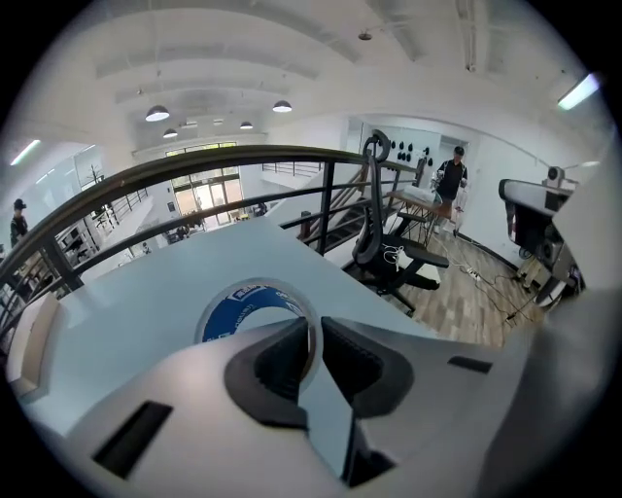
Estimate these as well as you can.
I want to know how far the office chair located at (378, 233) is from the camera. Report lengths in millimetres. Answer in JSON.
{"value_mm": 740}
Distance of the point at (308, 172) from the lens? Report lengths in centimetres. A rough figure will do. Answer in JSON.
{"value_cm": 491}
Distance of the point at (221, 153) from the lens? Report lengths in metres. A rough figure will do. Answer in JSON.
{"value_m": 0.42}
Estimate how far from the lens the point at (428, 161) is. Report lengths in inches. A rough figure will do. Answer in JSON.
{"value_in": 137}
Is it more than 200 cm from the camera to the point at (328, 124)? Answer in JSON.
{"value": true}
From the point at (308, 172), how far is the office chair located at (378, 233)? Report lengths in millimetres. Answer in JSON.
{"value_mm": 4962}
